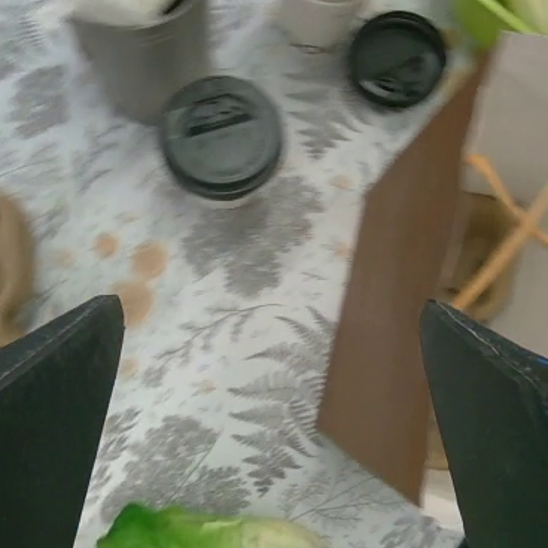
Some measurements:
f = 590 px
teleop here, will the black lid at x=398, y=51 fit between the pads at 6 centimeters open? Reply YES or NO.
NO
How far away does the black lid at x=398, y=51 sit from the point where this was shot (centimeters)?
53.6 centimeters
